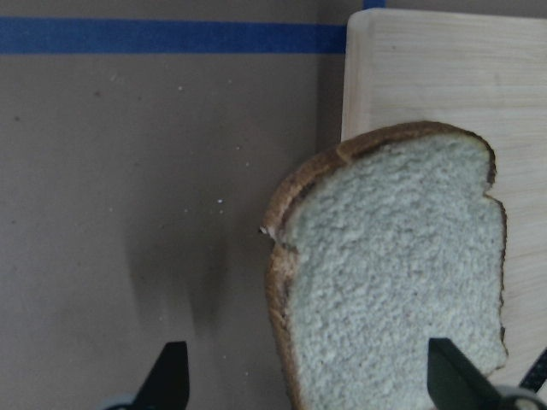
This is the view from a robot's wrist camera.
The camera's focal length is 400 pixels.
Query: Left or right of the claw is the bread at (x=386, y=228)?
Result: right
